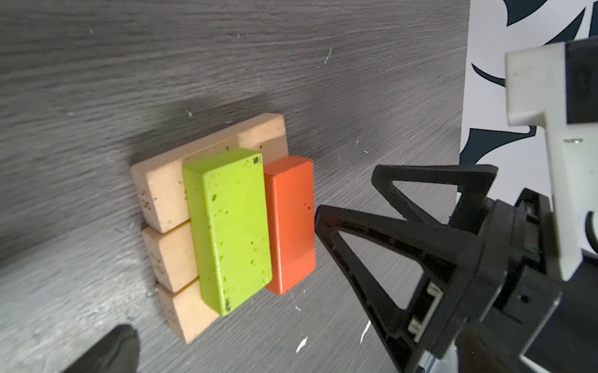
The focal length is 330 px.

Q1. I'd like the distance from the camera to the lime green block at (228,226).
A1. 131 mm

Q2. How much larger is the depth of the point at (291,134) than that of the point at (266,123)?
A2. 37 mm

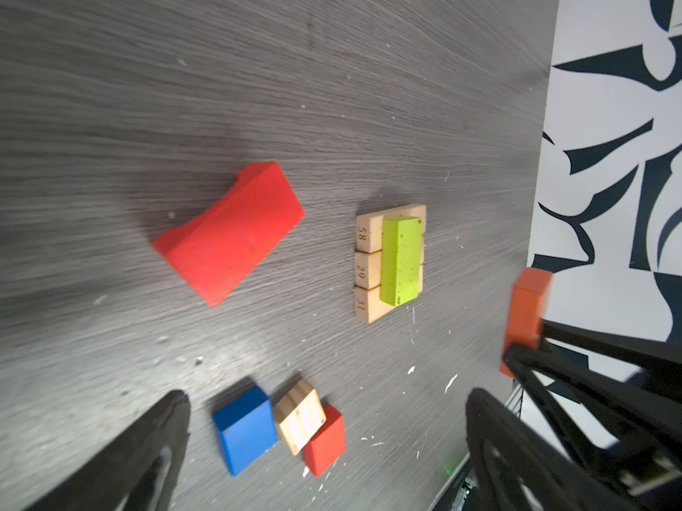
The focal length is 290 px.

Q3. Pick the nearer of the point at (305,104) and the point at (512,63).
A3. the point at (305,104)

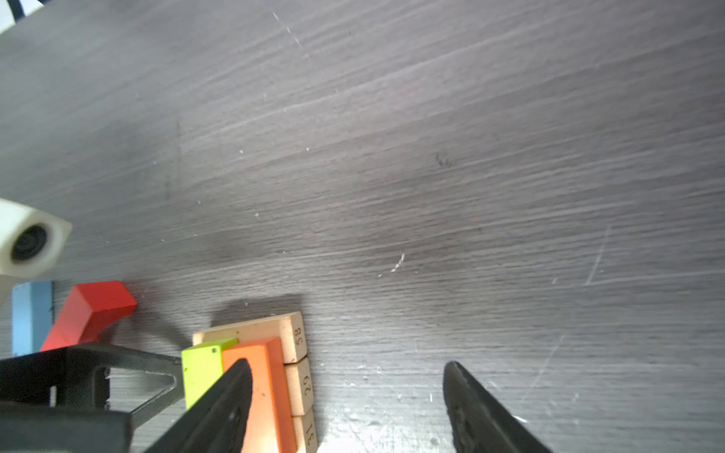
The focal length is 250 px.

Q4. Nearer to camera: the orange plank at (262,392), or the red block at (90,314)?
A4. the orange plank

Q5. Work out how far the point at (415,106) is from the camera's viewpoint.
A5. 154 mm

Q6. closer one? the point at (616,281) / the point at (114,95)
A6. the point at (616,281)

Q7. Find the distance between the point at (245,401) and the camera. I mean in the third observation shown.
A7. 77 mm

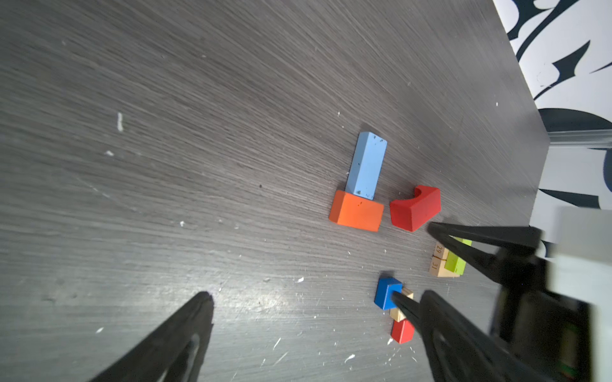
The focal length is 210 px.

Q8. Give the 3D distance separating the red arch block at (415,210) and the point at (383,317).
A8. 146 mm

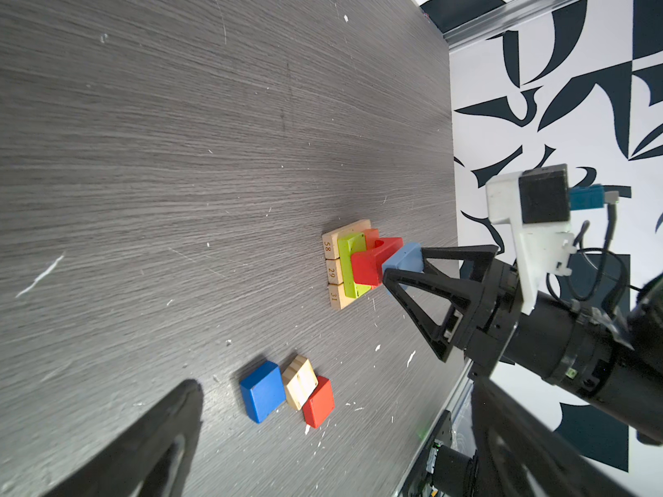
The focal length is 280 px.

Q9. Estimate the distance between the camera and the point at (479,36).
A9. 599 mm

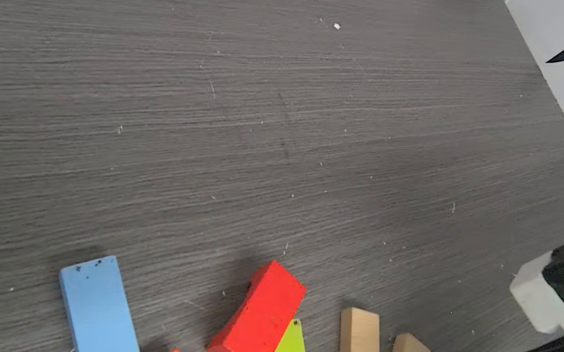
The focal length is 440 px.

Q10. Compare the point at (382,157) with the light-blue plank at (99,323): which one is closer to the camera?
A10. the light-blue plank at (99,323)

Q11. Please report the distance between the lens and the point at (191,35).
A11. 366 mm

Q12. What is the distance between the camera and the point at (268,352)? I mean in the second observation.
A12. 177 mm

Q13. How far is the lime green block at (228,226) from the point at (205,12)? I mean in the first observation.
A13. 87 mm

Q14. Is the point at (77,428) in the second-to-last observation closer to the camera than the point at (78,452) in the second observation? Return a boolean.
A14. false

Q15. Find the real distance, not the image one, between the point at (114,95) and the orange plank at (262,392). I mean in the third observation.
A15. 307 mm

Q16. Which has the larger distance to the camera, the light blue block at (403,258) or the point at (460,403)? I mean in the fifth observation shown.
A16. the point at (460,403)

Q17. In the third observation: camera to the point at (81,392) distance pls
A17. 158 mm

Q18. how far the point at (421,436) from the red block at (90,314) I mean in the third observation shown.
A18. 235 mm

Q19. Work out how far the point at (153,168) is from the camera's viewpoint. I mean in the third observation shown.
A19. 219 mm

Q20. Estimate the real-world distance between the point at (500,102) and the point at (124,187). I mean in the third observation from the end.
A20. 561 mm

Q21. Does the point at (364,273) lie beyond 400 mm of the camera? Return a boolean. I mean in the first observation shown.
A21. false

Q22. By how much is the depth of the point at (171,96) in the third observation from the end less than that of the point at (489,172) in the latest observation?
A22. 359 mm

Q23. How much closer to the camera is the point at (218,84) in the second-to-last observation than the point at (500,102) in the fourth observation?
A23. 202 mm

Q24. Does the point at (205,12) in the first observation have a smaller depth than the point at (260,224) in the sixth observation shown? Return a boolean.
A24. true

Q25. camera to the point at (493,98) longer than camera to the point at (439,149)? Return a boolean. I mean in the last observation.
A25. true

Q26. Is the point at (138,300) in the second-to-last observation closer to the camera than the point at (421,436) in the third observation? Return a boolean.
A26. false

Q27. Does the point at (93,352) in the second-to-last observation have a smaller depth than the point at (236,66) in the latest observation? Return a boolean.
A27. true

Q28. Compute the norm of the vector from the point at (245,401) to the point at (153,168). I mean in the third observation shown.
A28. 221 mm

